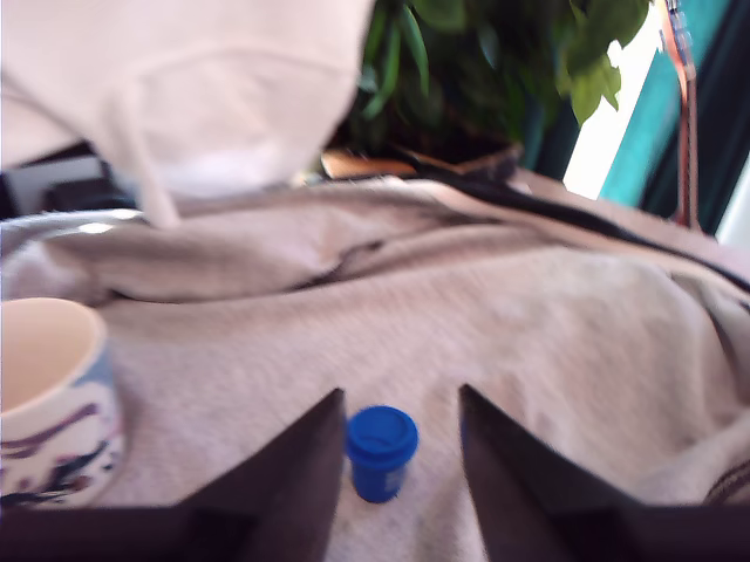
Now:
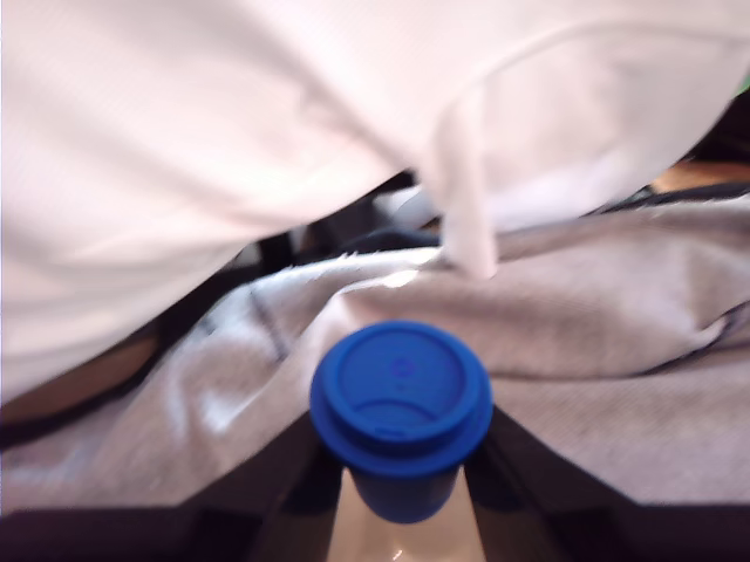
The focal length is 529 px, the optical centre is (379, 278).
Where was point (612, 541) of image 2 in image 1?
on the gripper
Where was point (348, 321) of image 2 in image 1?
[42, 261]
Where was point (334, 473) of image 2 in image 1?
on the gripper
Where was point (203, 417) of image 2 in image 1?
out of view
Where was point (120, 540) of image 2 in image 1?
on the gripper
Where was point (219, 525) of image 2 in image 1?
on the gripper
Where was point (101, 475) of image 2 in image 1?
out of view
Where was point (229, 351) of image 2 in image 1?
out of view
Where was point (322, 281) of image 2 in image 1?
[24, 230]
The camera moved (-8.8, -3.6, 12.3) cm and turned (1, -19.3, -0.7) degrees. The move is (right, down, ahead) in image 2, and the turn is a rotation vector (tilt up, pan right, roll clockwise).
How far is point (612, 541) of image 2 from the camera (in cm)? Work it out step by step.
Same point in image 1: it moves with the camera, so can't triangulate
Depth ≈ 5.8 cm
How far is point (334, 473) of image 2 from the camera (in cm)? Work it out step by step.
Same point in image 1: it moves with the camera, so can't triangulate
Depth ≈ 11.7 cm
